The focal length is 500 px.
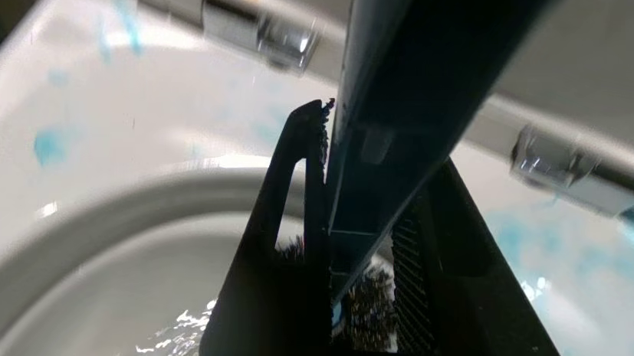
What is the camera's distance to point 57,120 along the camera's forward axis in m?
0.231

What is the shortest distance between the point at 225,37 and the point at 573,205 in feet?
0.653

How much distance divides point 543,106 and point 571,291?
0.292 ft

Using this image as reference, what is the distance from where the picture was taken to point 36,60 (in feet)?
0.785

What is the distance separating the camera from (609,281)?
0.240 meters

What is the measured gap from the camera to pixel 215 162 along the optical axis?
0.773ft

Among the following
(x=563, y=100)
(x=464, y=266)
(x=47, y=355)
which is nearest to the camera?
(x=464, y=266)

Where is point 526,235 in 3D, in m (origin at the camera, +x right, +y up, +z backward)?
(0.102, -0.028, -0.243)

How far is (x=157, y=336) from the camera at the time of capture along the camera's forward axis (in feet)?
0.988

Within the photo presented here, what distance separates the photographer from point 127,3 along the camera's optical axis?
0.257 meters

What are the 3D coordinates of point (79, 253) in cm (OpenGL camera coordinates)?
(-12.5, -3.9, -25.8)

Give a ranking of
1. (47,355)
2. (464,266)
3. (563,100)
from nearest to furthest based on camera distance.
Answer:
(464,266) → (563,100) → (47,355)

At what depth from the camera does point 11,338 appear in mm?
260

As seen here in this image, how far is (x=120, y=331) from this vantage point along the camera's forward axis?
0.294 metres

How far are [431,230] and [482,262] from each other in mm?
10

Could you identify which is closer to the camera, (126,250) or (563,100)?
(563,100)

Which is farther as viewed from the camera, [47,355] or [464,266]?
[47,355]

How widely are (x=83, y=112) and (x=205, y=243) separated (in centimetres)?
10.6

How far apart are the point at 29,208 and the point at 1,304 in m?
0.055

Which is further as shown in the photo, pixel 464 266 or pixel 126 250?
pixel 126 250

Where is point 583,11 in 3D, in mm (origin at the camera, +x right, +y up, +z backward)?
(98, 62, -178)

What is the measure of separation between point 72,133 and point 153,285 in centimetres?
10.9

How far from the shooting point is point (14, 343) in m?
0.262
